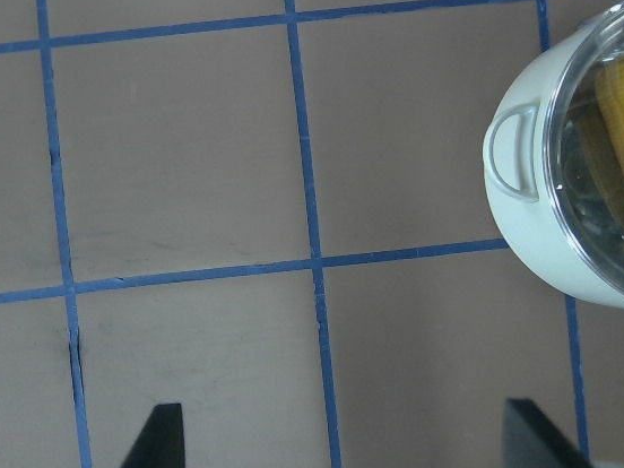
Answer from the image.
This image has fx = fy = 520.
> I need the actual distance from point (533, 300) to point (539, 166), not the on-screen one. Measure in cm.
Approximately 18.1 cm.
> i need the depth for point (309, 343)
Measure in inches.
The camera is 19.9 in from point (309, 343).
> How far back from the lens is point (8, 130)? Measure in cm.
49.4 cm.
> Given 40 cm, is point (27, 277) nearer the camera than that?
Nope.
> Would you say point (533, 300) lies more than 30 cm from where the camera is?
Yep.
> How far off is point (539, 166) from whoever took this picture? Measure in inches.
About 14.8 in from the camera.
